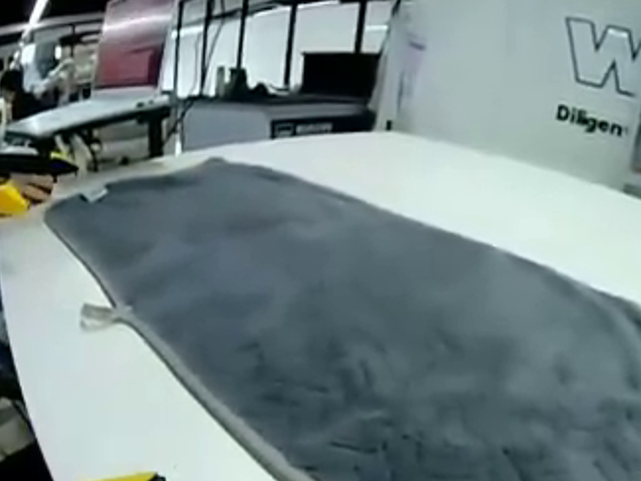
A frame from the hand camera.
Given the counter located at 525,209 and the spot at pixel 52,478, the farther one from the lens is the counter located at 525,209.
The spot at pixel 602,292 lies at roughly 0.33 m from the camera.
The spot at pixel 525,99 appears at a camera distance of 2.46 m.
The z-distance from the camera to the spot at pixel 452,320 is 0.28 m.
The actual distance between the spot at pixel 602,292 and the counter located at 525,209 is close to 0.28 m.
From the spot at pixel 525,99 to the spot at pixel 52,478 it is 2.95 m.
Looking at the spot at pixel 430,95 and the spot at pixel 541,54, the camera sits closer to the spot at pixel 541,54.
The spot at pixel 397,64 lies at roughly 2.66 m from the camera.
